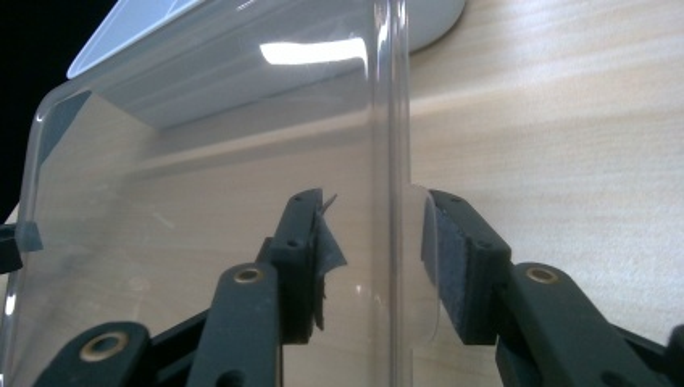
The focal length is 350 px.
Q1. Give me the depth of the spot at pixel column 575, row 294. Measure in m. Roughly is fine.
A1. 0.06m.

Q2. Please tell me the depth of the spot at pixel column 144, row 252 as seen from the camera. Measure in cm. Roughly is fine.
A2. 24cm.

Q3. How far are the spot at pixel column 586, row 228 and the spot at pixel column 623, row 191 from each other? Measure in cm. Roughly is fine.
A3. 2cm.

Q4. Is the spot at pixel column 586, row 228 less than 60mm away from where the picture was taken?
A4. No.

